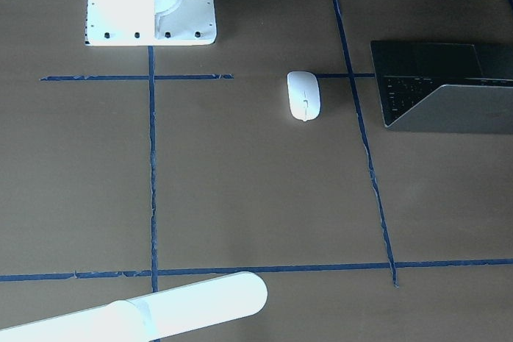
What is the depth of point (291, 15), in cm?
107.9
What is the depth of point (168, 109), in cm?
96.7
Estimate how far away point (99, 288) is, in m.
0.82
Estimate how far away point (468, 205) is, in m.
0.91
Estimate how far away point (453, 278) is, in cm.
85.1
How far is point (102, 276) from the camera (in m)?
0.83
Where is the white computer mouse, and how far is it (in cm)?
(303, 87), 97.4 cm
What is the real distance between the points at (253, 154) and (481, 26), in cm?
61.1
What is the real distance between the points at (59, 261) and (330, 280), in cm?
45.0
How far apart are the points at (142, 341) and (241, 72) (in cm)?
70.3
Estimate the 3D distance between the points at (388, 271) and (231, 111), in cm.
40.5
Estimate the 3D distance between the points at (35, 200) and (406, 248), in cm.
64.7
